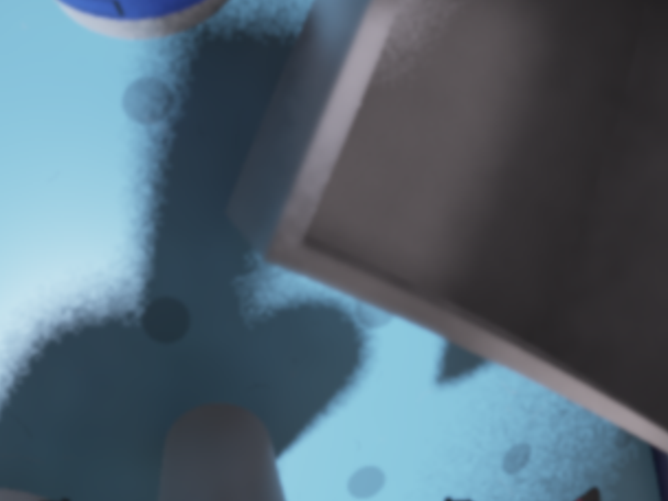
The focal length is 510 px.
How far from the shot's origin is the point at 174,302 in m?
0.114

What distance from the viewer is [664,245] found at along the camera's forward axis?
10.6cm

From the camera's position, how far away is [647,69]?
0.422ft

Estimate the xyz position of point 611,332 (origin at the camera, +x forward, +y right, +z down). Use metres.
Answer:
(0.112, 0.068, 0.016)

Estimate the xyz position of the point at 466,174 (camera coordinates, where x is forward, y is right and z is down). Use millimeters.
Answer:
(125, 33, -19)

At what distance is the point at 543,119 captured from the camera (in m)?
0.129

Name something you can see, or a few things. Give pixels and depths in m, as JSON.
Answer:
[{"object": "pen", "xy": [666, 497], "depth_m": 0.167}, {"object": "bin", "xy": [565, 110], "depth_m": 0.131}]

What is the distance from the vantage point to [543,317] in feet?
0.449

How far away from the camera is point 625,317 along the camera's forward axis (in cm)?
11.0

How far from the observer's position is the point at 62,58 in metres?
0.100

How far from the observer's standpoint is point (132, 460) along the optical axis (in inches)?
4.57
